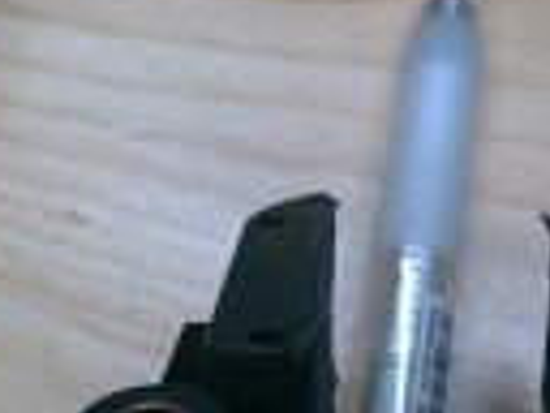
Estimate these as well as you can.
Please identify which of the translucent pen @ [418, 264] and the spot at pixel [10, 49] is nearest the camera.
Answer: Pretty sure it's the translucent pen @ [418, 264].
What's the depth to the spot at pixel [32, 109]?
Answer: 14.2 cm from the camera.
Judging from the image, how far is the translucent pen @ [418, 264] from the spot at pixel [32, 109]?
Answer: It's about 6.6 cm.
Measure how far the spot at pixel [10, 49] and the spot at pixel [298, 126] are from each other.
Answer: 4.7 cm
